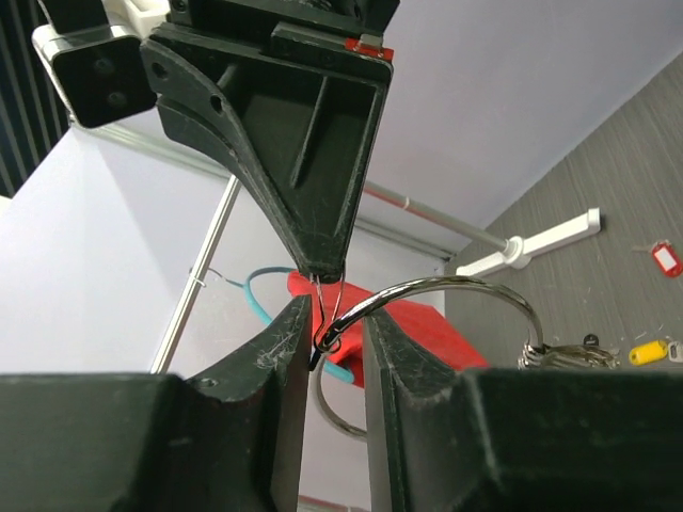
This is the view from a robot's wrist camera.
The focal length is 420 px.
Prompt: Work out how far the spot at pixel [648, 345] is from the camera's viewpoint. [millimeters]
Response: I'd estimate 500 mm.

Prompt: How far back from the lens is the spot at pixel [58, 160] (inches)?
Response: Depth: 33.4 in.

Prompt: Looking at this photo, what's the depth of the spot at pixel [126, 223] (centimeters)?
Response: Roughly 83.7 cm.

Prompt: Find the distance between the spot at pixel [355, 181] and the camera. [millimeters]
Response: Looks like 153 mm.

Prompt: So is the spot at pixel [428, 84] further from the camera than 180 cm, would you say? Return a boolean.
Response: False

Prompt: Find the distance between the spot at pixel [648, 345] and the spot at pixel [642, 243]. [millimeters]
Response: approx 140 mm

